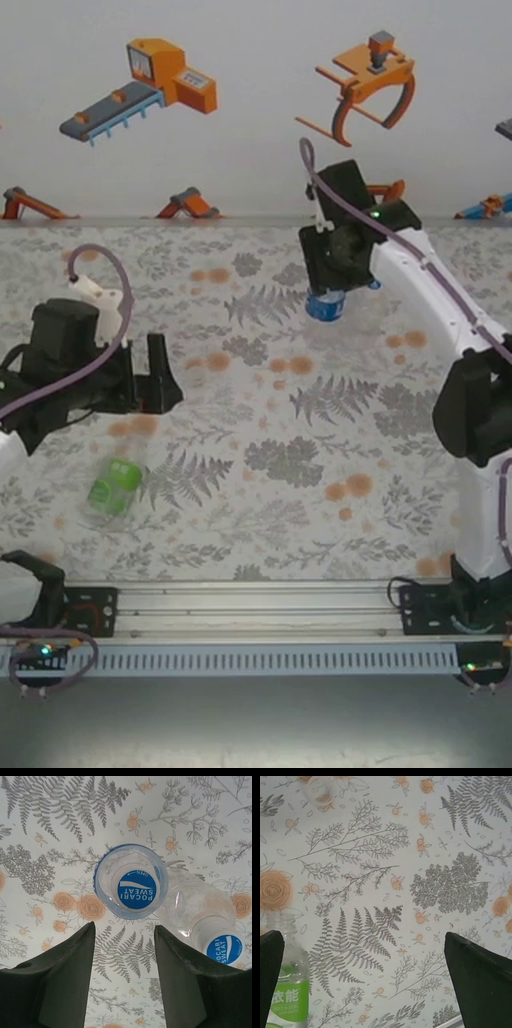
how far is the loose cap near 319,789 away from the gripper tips That's about 0.218 metres.
